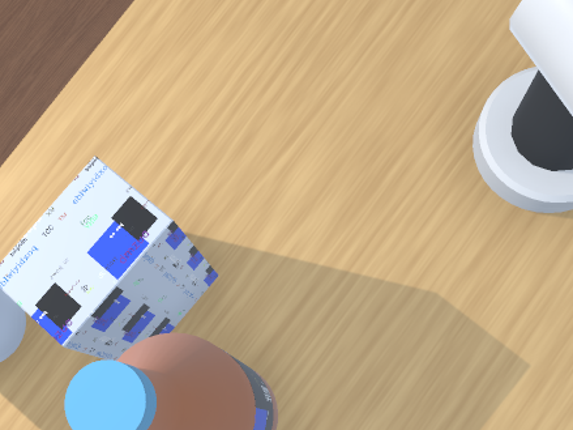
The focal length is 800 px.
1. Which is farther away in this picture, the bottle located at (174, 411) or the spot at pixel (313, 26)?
the spot at pixel (313, 26)
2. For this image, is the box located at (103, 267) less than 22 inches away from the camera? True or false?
true
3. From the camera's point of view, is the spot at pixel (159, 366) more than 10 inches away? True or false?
true
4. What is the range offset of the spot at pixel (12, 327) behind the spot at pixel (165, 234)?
4.8 inches
